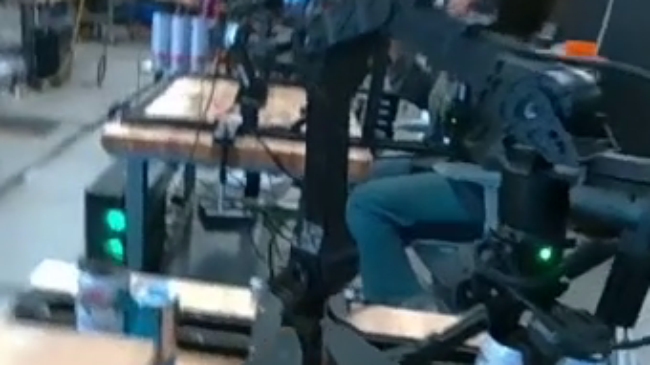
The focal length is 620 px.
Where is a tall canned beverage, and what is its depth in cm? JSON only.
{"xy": [102, 293], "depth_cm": 63.6}
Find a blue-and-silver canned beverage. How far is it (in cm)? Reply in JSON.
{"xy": [153, 316], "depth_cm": 64.0}
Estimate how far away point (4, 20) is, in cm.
509.7
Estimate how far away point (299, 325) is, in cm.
77.3
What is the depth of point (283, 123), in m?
1.931
